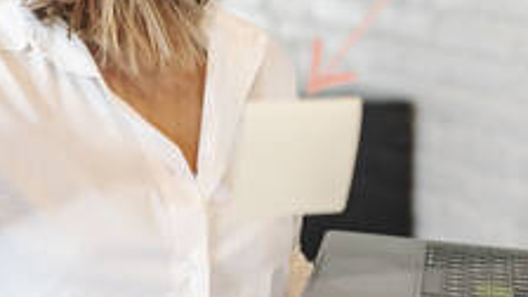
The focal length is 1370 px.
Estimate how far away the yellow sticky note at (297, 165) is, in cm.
123.5
